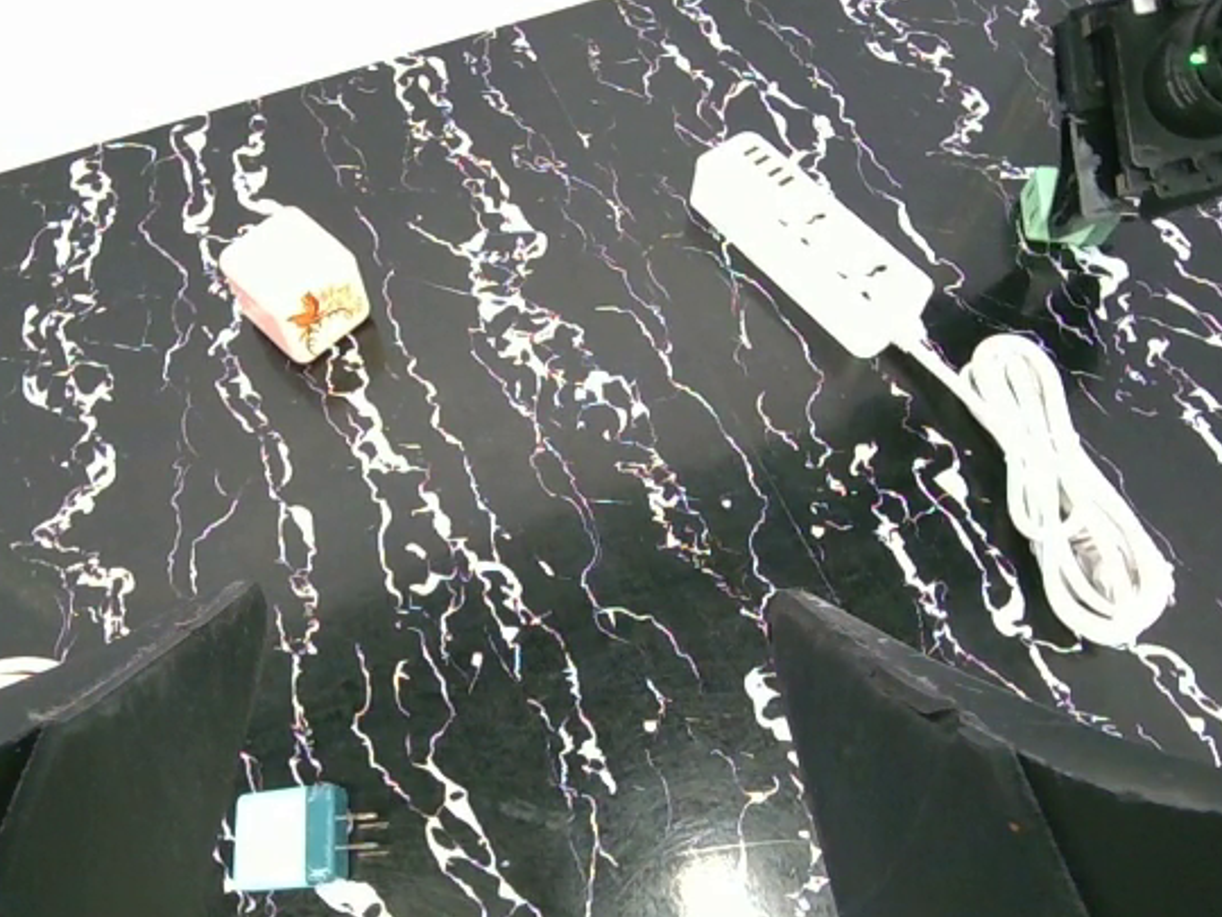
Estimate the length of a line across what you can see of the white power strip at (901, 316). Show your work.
Actual size ≈ 35.0 cm
Edges: (738, 134), (1162, 608)
Size in pixels = √((1162 − 738)² + (608 − 134)²) = 636 px
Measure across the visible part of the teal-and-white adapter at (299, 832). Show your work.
Actual size ≈ 4.1 cm
Edges: (297, 789), (303, 889)
Size in pixels = √((303 − 297)² + (889 − 789)²) = 100 px
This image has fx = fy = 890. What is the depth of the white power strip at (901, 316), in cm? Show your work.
Depth = focal length × actual size ÷ size in pixels = 890 × 35.0 ÷ 636 = 49.0 cm
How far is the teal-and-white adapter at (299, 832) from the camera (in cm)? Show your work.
Depth = focal length × actual size ÷ size in pixels = 890 × 4.1 ÷ 100 = 36.5 cm
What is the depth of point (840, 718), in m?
0.120
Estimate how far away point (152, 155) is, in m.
0.603
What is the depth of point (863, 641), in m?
0.119
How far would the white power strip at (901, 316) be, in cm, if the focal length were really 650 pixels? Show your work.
Depth = focal length × actual size ÷ size in pixels = 650 × 35.0 ÷ 636 = 35.8 cm
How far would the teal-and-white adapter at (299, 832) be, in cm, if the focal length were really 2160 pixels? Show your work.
Depth = focal length × actual size ÷ size in pixels = 2160 × 4.1 ÷ 100 = 88.6 cm
